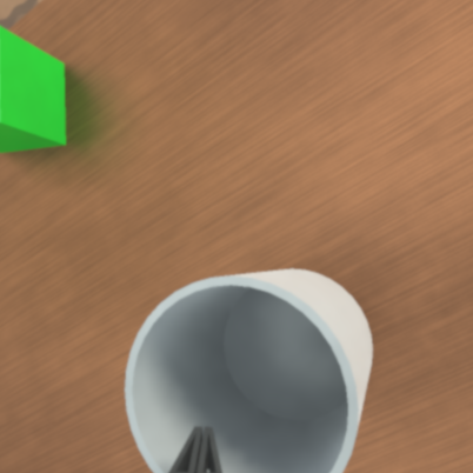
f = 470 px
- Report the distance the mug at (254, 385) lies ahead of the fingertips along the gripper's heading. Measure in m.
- Roughly 0.092 m.
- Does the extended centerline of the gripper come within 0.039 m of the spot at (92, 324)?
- No
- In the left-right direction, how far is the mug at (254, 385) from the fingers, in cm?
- From here, 2.0 cm right.
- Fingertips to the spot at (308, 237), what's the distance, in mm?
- 124 mm in a straight line.
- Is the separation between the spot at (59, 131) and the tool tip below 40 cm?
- Yes
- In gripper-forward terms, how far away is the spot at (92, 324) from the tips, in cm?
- 13.3 cm ahead.
